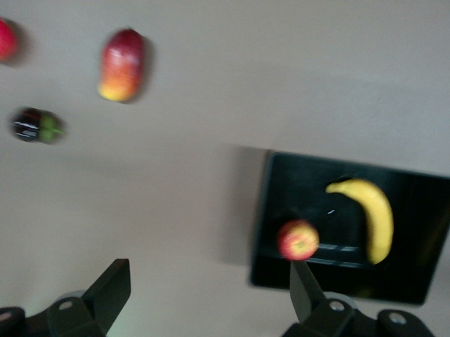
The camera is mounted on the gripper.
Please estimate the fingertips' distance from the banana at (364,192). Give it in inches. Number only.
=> 16.9
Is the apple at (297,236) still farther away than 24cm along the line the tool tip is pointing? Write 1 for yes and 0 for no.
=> 1
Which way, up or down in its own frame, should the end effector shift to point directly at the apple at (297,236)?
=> down
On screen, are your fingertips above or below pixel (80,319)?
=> above
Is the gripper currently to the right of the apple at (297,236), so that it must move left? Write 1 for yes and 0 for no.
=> 0
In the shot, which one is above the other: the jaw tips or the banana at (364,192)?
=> the banana at (364,192)
